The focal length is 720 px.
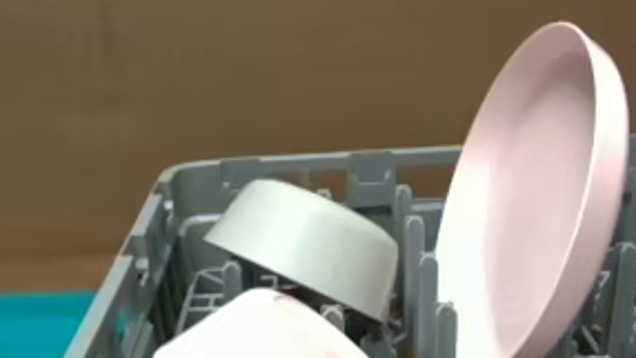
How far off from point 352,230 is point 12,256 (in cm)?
39.2

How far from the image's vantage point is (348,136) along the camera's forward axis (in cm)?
60.5

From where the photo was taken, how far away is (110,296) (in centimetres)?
33.5

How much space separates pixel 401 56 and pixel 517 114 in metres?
0.181

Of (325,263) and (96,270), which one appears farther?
(96,270)

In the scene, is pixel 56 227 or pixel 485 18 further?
pixel 56 227

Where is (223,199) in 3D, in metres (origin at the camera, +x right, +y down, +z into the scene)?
(-0.070, 0.015, 0.531)

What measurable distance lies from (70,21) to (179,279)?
0.772ft

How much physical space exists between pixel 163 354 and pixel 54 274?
1.225ft

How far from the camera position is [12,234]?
63.6 cm

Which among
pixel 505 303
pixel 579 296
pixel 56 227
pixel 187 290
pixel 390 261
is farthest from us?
pixel 56 227

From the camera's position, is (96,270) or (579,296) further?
(96,270)

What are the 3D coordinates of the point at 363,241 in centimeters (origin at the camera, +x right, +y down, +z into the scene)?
(2.4, 3.4, 38.8)

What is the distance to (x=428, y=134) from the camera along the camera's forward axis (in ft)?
1.981

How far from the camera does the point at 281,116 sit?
0.600m

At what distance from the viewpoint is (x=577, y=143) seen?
351 mm

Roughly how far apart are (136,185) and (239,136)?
0.101 m

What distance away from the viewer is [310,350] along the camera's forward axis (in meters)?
0.262

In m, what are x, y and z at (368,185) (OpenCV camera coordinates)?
(0.036, 0.006, 0.534)

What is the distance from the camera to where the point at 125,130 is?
60.4 cm

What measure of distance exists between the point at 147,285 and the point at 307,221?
98 mm

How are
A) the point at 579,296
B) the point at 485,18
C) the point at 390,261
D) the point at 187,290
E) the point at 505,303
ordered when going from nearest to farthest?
the point at 579,296
the point at 505,303
the point at 390,261
the point at 187,290
the point at 485,18

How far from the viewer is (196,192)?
0.525 meters
